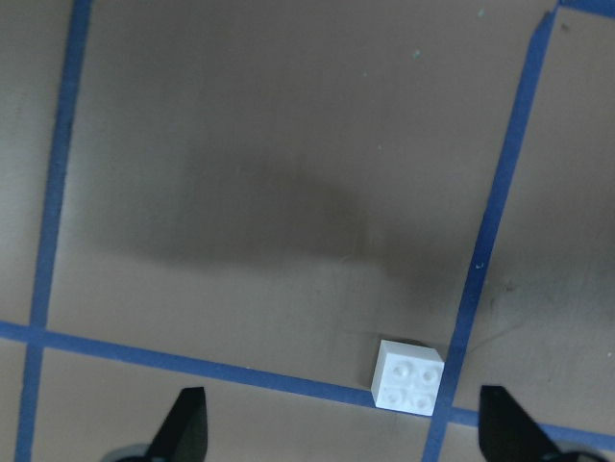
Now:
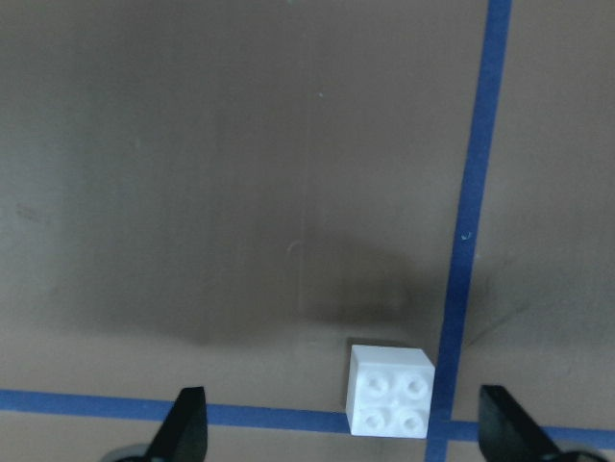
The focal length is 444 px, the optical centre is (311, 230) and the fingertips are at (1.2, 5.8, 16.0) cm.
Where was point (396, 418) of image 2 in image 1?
[411, 397]
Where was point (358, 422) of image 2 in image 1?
[382, 397]
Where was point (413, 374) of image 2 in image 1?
[427, 366]
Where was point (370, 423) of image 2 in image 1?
[391, 399]
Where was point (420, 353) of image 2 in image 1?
[434, 352]
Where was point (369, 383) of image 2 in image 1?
[393, 369]
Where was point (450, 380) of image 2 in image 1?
[454, 375]
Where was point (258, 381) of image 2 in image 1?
[305, 359]
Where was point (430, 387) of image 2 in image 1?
[439, 378]
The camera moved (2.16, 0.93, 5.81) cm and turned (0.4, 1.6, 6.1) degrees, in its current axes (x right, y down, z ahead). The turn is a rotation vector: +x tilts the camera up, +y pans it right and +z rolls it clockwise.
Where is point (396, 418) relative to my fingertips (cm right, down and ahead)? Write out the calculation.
Same point in image 1: (411, 397)
Lens distortion: small
With the camera's turn undone = (411, 397) rotated by (-0.4, -1.6, -6.1) degrees = (416, 389)
Shift in y = 389 - 418 = -29 px
Pixels from centre = 389 - 230 = 159 px
Depth = (focal length * move down - pixels from centre * move ahead) / shift = (444 * 0.93 - 159 * 5.81) / (-29) = (412.92 - 923.79) / (-29) = -510.87 / (-29) = 17.6 cm
Right of the camera = (x - centre x) * depth / focal length = (396 - 311) * 17.6 / 444 = 3.4 cm
Down from the camera = (y - centre y) * depth / focal length = (418 - 230) * 17.6 / 444 = 7.5 cm
From the fingertips = (right, down, depth) - fingertips = (3.4, 7.5, 17.6) - (1.2, 5.8, 16.0) = (2.2, 1.7, 1.6) cm
Between the fingers? maybe
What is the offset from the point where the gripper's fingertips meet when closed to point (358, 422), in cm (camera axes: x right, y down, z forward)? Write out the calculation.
Same point in image 1: (382, 397)
Lens distortion: small
With the camera's turn undone = (382, 397) rotated by (-0.4, -1.6, -6.1) degrees = (387, 392)
Shift in y = 392 - 422 = -30 px
Pixels from centre = 392 - 230 = 162 px
Depth = (focal length * move down - pixels from centre * move ahead) / shift = (444 * 0.93 - 162 * 5.81) / (-30) = (412.92 - 941.22) / (-30) = -528.3 / (-30) = 17.6 cm
Right of the camera = (x - centre x) * depth / focal length = (358 - 311) * 17.6 / 444 = 1.9 cm
Down from the camera = (y - centre y) * depth / focal length = (422 - 230) * 17.6 / 444 = 7.6 cm
From the fingertips = (right, down, depth) - fingertips = (1.9, 7.6, 17.6) - (1.2, 5.8, 16.0) = (0.7, 1.8, 1.6) cm
Between the fingers? no
